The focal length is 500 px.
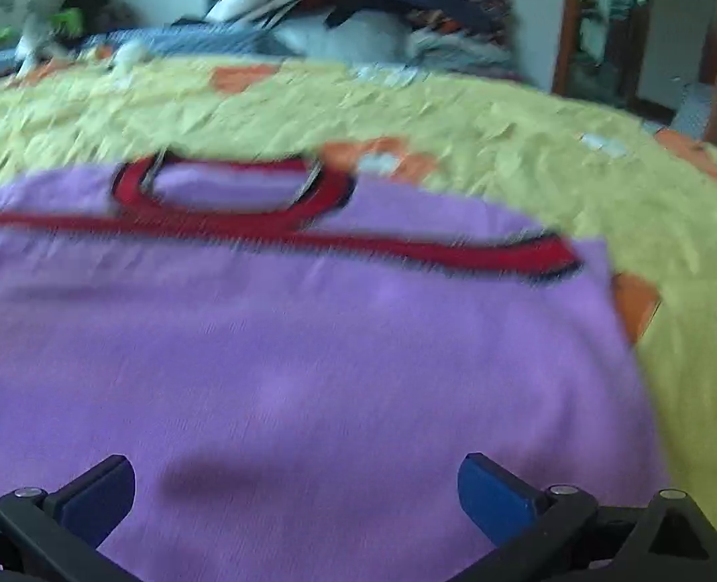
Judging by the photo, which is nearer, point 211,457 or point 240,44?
point 211,457

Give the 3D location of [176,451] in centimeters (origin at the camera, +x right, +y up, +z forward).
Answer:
(-6.1, -5.4, 15.5)

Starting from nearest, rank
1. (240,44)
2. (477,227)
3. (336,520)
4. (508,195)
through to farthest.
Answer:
1. (336,520)
2. (477,227)
3. (508,195)
4. (240,44)

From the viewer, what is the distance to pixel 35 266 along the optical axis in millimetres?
243

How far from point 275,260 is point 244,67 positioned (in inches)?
19.92

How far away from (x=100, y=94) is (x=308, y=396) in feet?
1.865

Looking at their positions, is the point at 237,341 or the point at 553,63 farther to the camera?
the point at 553,63

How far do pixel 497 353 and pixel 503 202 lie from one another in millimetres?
166

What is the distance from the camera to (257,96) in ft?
1.716

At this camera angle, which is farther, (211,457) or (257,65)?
(257,65)

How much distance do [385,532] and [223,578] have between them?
5.1cm

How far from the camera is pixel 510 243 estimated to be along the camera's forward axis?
0.900 feet

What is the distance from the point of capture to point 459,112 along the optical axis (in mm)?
501

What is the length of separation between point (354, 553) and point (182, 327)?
0.396 feet

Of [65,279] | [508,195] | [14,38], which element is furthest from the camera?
[14,38]

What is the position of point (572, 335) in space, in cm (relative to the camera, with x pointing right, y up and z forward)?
(9.7, -1.8, 21.1)

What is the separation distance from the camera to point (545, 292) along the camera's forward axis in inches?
9.43

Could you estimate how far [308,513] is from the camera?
0.144m

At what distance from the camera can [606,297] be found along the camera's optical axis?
23.1 cm

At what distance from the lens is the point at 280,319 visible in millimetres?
214

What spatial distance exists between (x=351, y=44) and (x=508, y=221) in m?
1.730

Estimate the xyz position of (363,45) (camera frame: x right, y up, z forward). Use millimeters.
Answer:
(42, 951, 1773)

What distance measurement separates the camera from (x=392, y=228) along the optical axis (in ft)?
0.951
